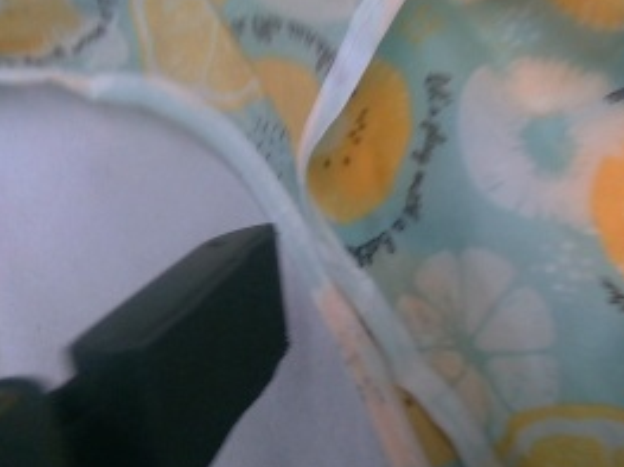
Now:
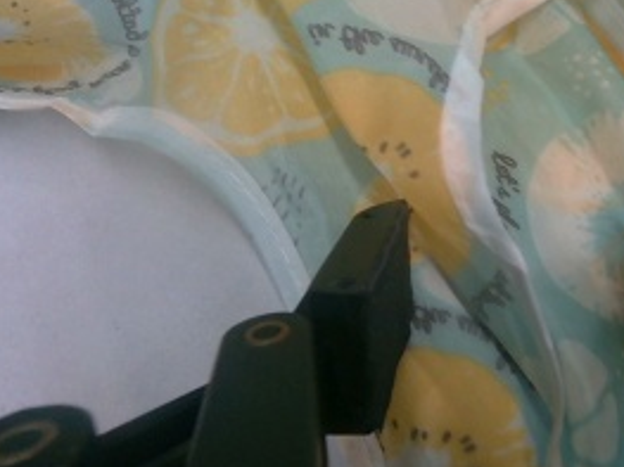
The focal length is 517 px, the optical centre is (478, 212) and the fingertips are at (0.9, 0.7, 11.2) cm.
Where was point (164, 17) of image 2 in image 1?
out of view
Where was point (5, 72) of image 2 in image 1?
out of view
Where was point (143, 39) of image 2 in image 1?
[115, 3]
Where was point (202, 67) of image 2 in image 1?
[185, 37]
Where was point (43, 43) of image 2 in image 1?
[23, 15]
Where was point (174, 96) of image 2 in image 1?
[163, 63]
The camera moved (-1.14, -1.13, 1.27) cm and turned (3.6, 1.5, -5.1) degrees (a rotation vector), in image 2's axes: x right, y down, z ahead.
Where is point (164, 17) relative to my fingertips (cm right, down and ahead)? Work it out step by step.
Match in image 1: out of view, so can't triangulate
Estimated depth ≈ 11.9 cm
Right of the camera = (x - centre x) * depth / focal length = (164 - 478) * 11.9 / 517 = -7.2 cm
Down from the camera = (y - centre y) * depth / focal length = (17 - 212) * 11.9 / 517 = -4.5 cm
Offset = (right, down, depth) - fingertips = (-7.2, -4.5, 11.9) - (0.9, 0.7, 11.2) = (-8.1, -5.2, 0.7) cm
Between the fingers? no
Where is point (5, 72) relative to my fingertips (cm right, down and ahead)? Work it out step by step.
Match in image 1: out of view, so can't triangulate
Estimated depth ≈ 11.7 cm
Right of the camera = (x - centre x) * depth / focal length = (5 - 478) * 11.7 / 517 = -10.7 cm
Down from the camera = (y - centre y) * depth / focal length = (72 - 212) * 11.7 / 517 = -3.2 cm
Offset = (right, down, depth) - fingertips = (-10.7, -3.2, 11.7) - (0.9, 0.7, 11.2) = (-11.6, -3.9, 0.5) cm
Between the fingers? no
